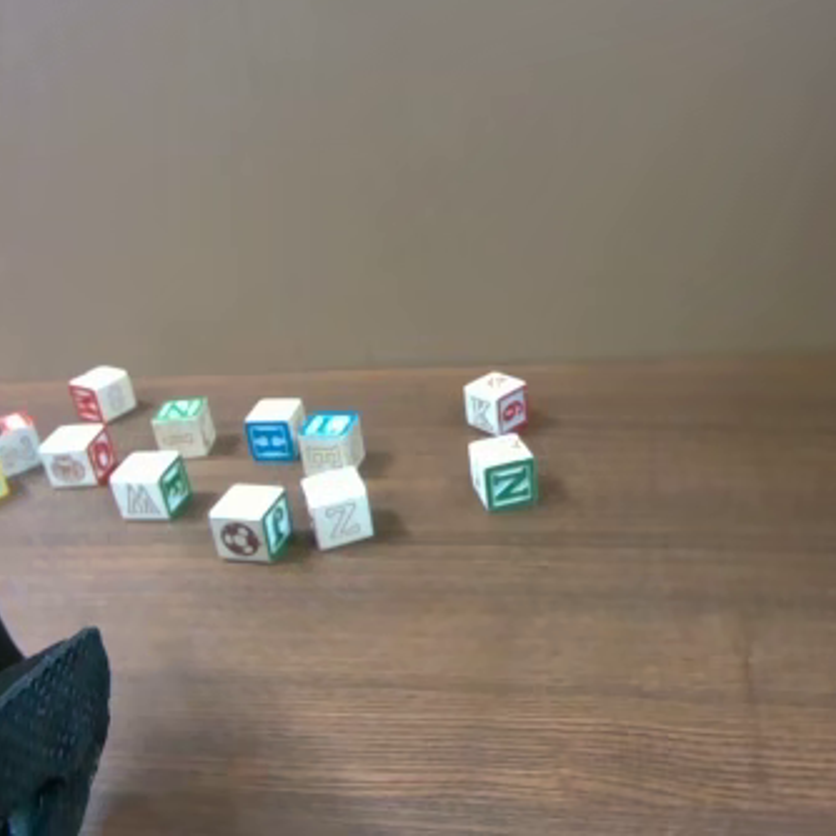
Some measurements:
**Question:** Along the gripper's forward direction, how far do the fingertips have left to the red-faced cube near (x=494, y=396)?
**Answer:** 40.0 centimetres

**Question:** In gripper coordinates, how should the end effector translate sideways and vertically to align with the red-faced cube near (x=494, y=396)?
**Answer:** left by 0.7 centimetres / down by 15.3 centimetres

